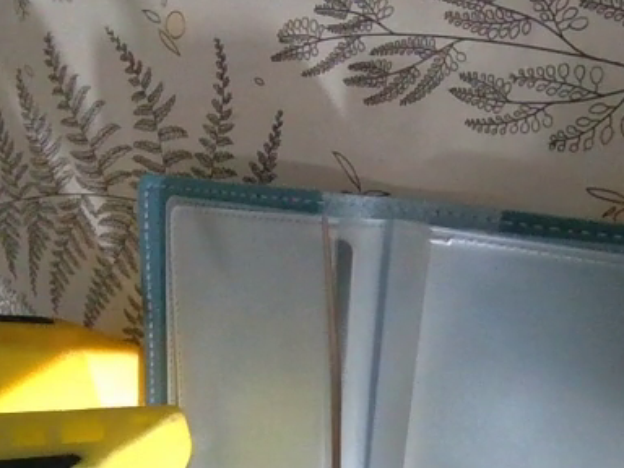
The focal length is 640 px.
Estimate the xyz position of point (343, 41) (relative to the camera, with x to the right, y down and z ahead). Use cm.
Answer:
(0.8, -4.5, 15.4)

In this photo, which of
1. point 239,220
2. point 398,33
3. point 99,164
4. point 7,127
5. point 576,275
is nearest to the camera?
point 576,275

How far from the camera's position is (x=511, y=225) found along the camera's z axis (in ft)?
0.437

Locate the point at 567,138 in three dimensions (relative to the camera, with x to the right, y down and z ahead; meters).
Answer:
(0.051, -0.019, 0.128)

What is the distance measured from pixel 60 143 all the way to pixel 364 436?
0.457 ft

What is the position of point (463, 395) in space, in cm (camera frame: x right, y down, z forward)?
(3.4, 3.6, 13.7)

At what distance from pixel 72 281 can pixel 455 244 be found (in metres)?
0.139

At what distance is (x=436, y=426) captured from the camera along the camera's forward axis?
5.54 inches

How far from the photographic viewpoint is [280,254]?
0.160 meters

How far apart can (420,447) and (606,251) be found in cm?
6.0

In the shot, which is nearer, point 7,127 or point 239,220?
point 239,220

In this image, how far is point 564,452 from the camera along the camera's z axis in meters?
0.128

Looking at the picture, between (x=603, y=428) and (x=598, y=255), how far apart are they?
0.115 ft

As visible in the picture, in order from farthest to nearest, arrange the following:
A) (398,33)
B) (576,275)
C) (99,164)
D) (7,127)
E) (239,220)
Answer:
1. (7,127)
2. (99,164)
3. (239,220)
4. (398,33)
5. (576,275)

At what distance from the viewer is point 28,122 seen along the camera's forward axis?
223 mm

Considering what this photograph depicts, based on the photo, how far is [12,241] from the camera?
0.770 feet

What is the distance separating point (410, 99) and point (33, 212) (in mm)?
146

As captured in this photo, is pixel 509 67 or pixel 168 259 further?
pixel 168 259

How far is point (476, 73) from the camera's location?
137 millimetres

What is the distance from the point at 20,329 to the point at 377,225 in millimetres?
117

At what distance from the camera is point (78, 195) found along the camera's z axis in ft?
0.696

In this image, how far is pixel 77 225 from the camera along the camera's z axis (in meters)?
0.213
